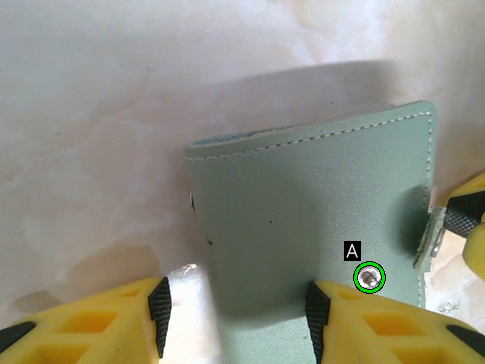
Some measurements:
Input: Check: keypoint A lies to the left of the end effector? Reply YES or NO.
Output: NO
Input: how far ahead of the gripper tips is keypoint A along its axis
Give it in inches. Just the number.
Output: 0.3
